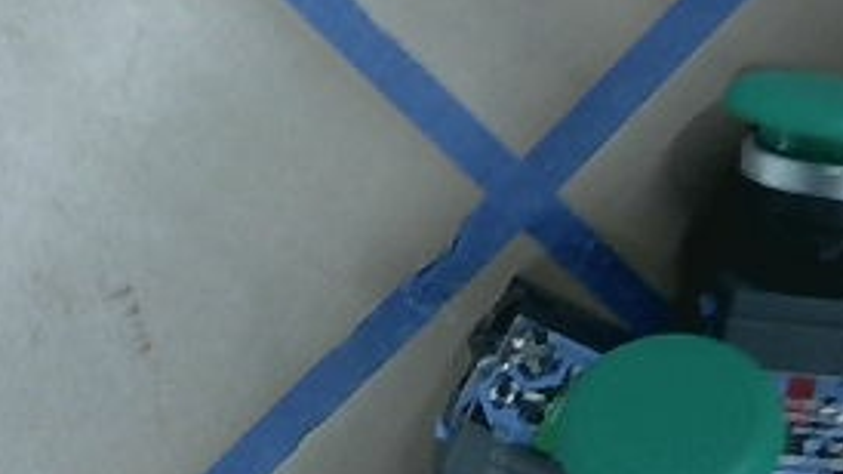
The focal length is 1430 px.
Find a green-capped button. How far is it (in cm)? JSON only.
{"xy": [810, 115], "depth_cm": 26.0}
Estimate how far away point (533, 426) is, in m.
0.274
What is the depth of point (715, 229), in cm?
29.7
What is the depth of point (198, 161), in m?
0.293
